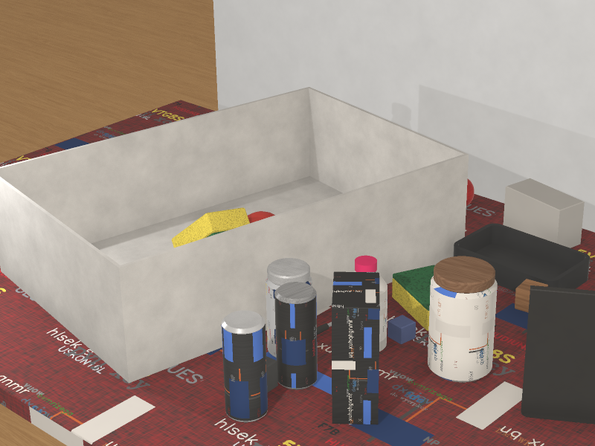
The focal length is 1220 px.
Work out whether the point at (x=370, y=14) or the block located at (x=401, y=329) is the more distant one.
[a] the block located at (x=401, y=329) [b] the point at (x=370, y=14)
[b]
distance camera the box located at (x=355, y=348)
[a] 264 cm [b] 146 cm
[b]
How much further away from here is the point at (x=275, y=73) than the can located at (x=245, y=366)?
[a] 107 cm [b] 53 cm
[a]
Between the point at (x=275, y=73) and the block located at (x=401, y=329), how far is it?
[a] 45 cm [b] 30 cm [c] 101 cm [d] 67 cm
[c]
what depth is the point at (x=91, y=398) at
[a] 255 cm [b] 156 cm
[b]
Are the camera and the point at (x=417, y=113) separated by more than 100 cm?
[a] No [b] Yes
[b]
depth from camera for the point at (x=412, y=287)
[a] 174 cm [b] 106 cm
[a]
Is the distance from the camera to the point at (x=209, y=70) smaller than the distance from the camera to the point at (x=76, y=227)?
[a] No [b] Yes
[a]
